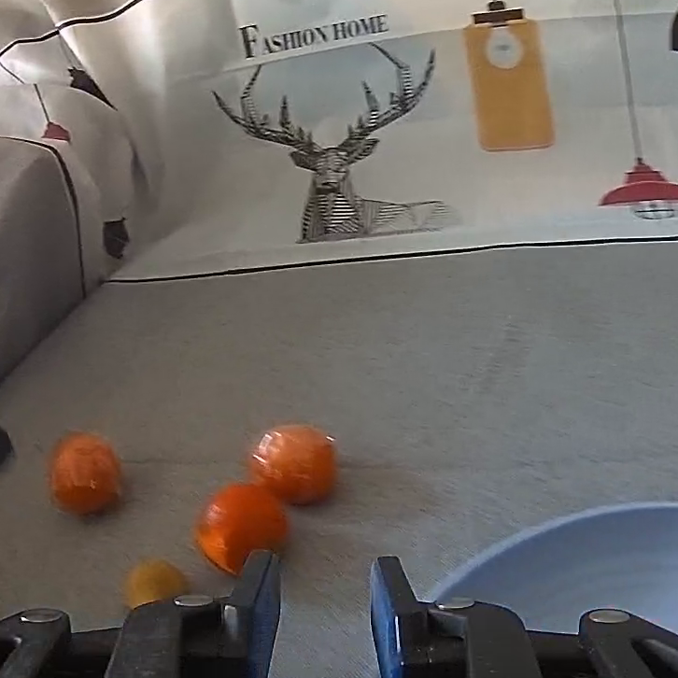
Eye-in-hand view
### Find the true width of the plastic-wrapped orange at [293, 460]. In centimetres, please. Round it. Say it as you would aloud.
Four centimetres.

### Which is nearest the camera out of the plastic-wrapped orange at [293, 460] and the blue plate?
The blue plate.

